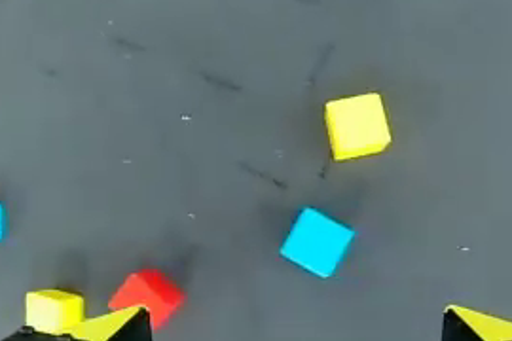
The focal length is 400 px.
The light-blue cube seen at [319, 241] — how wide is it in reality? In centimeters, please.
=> roughly 3.4 centimeters
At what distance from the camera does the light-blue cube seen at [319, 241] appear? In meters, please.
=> roughly 0.221 meters
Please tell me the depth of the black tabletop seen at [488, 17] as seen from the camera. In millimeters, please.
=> roughly 270 millimeters
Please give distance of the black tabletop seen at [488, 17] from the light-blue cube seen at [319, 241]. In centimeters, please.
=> roughly 21.1 centimeters
